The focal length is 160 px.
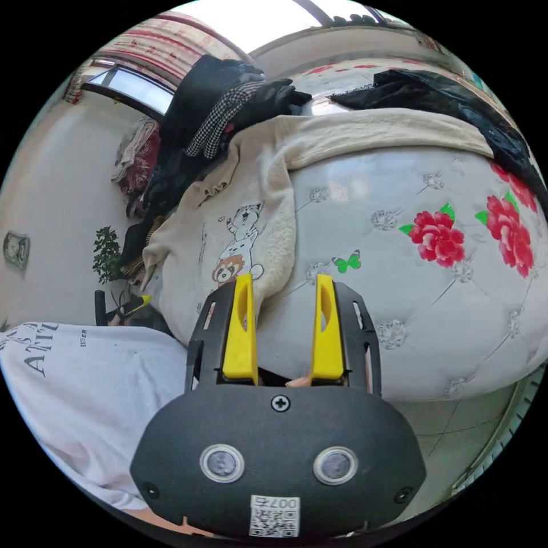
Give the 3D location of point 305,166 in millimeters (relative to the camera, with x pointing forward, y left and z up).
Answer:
(358, -80, 296)

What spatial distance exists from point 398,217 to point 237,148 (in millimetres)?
639

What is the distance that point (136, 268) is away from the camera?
3.095 feet

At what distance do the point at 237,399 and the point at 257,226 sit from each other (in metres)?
0.360

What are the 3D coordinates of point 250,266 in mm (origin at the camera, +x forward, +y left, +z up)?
(334, 51, 26)

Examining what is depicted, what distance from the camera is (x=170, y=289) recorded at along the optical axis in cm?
55.5

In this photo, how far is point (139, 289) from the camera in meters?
1.058

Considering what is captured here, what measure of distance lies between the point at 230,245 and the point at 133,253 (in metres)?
1.049

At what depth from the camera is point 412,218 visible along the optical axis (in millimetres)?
202

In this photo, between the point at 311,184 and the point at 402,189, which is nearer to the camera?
the point at 402,189

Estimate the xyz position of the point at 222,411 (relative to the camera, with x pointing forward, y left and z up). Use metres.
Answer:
(0.041, 0.017, -0.044)

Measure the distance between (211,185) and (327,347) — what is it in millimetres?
732

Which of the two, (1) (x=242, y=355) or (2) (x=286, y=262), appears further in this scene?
(2) (x=286, y=262)

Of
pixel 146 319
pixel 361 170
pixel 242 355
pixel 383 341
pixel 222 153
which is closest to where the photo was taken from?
pixel 242 355

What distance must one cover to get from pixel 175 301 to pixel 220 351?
55.1 cm

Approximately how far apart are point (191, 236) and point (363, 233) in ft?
1.827

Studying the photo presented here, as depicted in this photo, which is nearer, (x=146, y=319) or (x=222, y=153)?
(x=222, y=153)

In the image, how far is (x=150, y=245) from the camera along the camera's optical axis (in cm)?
78.9

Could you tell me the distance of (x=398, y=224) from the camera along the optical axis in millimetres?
216

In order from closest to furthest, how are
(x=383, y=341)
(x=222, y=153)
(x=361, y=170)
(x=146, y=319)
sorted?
(x=383, y=341) < (x=361, y=170) < (x=222, y=153) < (x=146, y=319)

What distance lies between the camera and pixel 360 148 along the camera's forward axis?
0.889 ft

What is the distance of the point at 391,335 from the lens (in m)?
0.189

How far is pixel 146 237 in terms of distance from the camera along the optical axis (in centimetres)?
94.6
